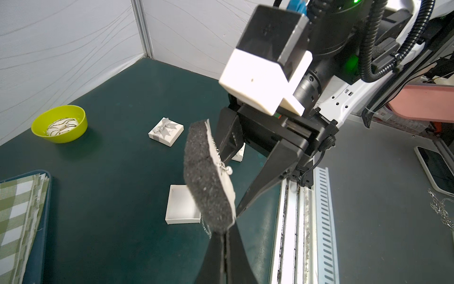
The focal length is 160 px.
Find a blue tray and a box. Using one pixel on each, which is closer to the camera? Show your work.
Blue tray: pixel (35, 263), depth ≈ 28.1 cm
Box: pixel (168, 129), depth ≈ 48.4 cm
Depths: 28.1 < 48.4
Closer: blue tray
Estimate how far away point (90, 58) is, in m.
0.579
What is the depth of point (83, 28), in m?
0.528
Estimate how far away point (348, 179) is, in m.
0.462
